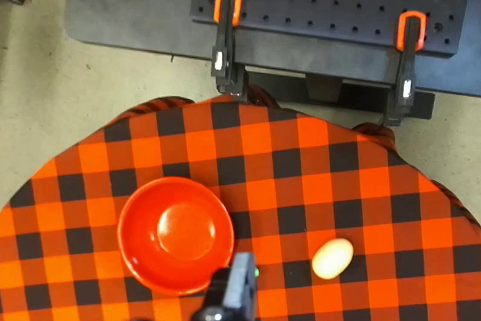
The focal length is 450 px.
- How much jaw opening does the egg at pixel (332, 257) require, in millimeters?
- 45 mm
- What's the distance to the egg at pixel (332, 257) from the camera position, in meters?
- 0.616 m
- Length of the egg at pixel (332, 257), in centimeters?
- 6.6 cm
